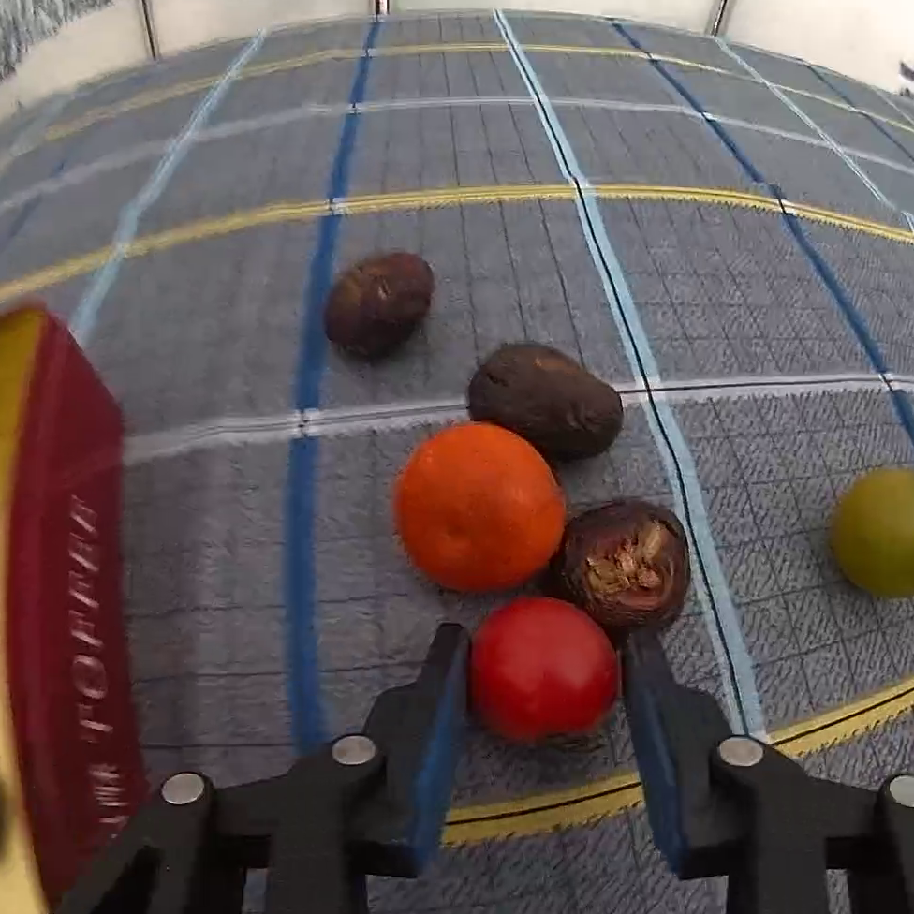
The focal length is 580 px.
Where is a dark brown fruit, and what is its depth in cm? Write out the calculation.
Position in the image: (533, 391)
Edge pixels: (479, 366), (615, 436)
Span in pixels = √((615 - 479)² + (436 - 366)²) = 153 px
True span ≈ 3.8 cm
Depth = focal length × true span / span in pixels = 580 × 3.8 / 153 = 14.4 cm
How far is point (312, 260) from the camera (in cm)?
18.8
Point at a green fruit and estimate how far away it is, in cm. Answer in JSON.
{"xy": [892, 526], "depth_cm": 12.8}
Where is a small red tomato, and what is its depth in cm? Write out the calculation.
Position in the image: (543, 670)
Edge pixels: (545, 597), (545, 738)
Span in pixels = 738 - 597 = 141 px
True span ≈ 2.8 cm
Depth = focal length × true span / span in pixels = 580 × 2.8 / 141 = 11.5 cm
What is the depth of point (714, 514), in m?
0.16
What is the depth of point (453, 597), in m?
0.14
